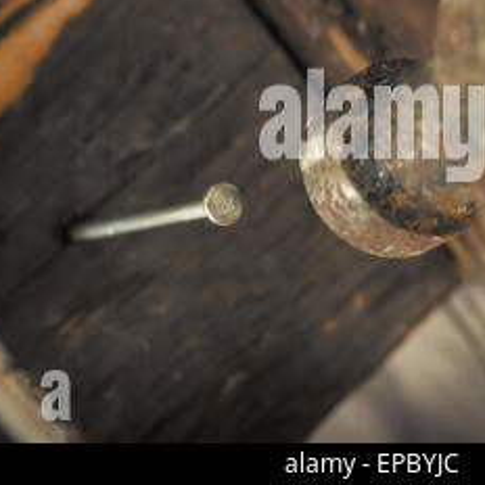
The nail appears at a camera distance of 15 centimeters.
